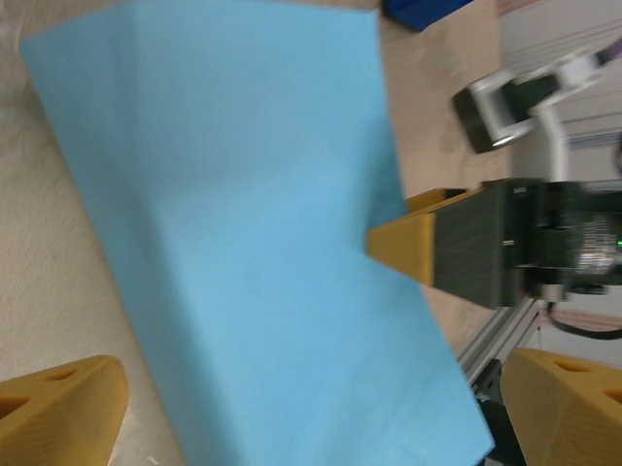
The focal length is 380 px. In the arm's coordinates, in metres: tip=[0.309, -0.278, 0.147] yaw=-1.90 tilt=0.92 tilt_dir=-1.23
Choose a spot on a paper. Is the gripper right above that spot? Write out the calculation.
Paper: pixel (243, 243)
Where the gripper would land: (183, 329)
Offset right in the picture ≈ 0.020 m
Offset up in the picture ≈ 0.032 m
Picture right, in the arm's axes = (cos(yaw), sin(yaw)) = (cos(-1.90), sin(-1.90)) = (-0.323, -0.946)
Picture up, in the arm's axes = (-sin(yaw), cos(yaw)) = (0.946, -0.323)
Move = offset right · picture right + offset up · picture up = 0.020 · (-0.323, -0.946) + 0.032 · (0.946, -0.323) = (0.024, -0.029) m
Target = tip + move = (0.309, -0.278) + (0.024, -0.029) = (0.333, -0.307) m
Length of the move = √(0.024² + (-0.029)²) = 0.038 m
Lined up (within 0.02 m)? 0.038 ≥ 0.02, so no
